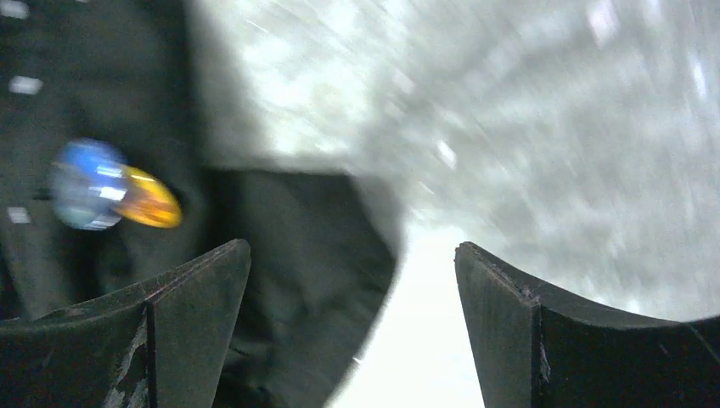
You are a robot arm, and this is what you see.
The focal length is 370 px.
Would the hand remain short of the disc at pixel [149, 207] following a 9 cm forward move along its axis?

no

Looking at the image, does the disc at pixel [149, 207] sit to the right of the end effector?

no

